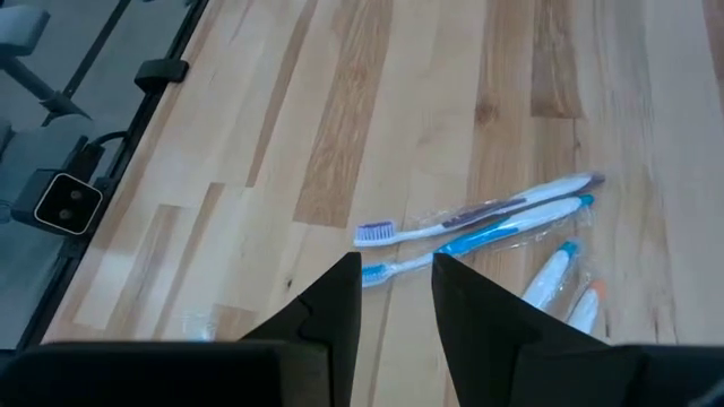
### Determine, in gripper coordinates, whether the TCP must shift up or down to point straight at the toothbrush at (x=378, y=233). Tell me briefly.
Move down.

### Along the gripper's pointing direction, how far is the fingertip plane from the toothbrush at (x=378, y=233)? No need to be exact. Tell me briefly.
14 cm from the fingertips.

